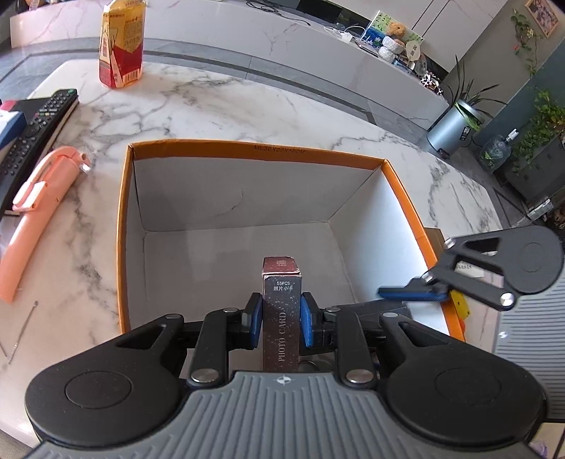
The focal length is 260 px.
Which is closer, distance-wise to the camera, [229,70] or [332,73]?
[229,70]

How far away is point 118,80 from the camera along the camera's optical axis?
292mm

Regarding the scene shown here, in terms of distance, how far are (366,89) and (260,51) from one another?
0.734m

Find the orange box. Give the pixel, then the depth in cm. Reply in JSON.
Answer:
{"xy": [123, 226], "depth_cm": 12.2}

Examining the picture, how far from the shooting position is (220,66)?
1.161m

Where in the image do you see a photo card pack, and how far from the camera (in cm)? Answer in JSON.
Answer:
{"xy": [280, 307], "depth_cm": 13.9}

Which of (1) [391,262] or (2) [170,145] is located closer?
(2) [170,145]

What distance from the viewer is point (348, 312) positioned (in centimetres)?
9.8

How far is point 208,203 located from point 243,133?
0.173 m

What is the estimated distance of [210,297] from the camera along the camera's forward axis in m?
0.225

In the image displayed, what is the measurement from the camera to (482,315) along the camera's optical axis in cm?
36.4

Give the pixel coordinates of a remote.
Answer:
(42, 119)

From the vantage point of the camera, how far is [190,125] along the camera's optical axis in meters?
0.320

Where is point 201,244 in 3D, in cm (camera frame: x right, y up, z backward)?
(-7.8, -0.8, -24.4)

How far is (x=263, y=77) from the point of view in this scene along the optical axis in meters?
1.234

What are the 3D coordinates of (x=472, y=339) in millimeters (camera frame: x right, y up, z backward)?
(311, -171, -326)

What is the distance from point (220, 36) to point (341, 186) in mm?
1522

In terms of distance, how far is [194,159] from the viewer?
0.170 meters

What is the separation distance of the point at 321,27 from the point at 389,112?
0.757m

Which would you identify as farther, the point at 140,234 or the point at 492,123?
the point at 492,123
